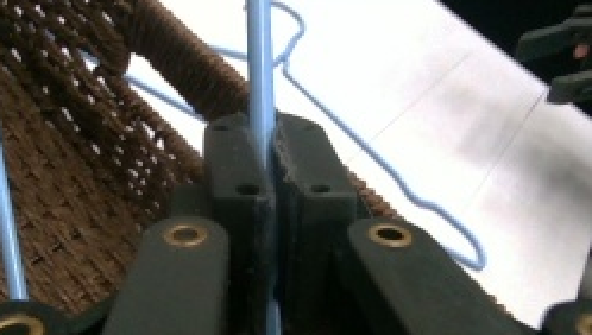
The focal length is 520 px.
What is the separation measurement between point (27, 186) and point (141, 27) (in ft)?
0.34

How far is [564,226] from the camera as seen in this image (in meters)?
0.49

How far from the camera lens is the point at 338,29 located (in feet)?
1.74

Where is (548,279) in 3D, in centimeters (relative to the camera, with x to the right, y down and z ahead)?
(19.6, 8.9, 43.0)

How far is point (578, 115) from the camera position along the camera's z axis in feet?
2.19

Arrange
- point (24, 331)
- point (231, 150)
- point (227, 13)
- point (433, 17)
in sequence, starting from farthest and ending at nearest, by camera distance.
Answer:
point (433, 17), point (227, 13), point (231, 150), point (24, 331)

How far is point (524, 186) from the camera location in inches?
19.89

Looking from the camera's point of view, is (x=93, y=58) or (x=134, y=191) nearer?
(x=93, y=58)

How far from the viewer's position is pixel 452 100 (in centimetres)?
54.5

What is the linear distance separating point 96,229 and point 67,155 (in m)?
0.05

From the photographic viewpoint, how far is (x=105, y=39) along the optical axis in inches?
9.53

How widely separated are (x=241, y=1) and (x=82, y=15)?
24.6cm

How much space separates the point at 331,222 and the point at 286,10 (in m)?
0.45

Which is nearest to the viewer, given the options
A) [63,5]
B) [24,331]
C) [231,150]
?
[24,331]

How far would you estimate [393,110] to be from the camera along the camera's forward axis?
48.1 centimetres

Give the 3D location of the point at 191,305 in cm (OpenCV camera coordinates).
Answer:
(-1.3, 1.7, 6.1)

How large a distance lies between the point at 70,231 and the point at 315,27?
1.098 feet

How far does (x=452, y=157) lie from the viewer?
18.78 inches

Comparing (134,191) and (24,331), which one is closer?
(24,331)

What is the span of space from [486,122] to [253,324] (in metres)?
0.50

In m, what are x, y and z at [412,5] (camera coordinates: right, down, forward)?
(0.134, -0.191, 0.651)

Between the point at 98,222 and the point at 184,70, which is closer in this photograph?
the point at 184,70

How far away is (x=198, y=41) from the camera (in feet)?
0.73
